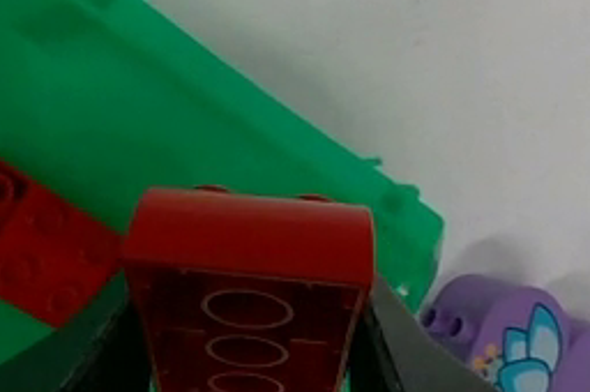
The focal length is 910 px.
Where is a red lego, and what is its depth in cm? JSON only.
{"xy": [252, 287], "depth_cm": 11.7}
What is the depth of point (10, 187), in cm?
24.0
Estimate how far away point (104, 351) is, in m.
0.105
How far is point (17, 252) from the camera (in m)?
0.242
